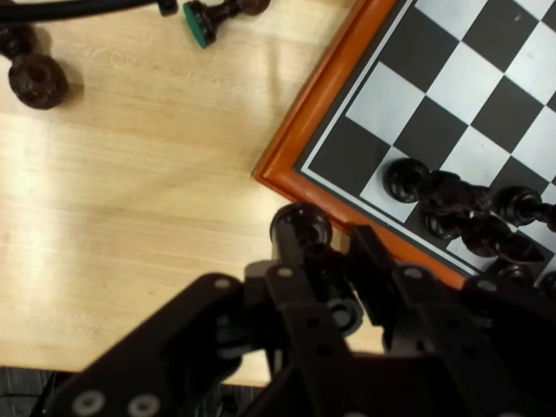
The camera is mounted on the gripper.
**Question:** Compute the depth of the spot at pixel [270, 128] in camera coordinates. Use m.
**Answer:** 0.294 m

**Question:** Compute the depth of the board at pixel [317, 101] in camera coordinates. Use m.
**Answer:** 0.278 m

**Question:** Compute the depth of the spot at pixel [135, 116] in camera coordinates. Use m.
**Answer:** 0.278 m

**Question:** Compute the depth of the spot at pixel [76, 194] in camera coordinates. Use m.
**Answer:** 0.283 m

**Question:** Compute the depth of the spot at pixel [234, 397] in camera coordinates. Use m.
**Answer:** 1.464 m

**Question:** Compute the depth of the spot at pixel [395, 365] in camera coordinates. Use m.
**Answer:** 0.095 m

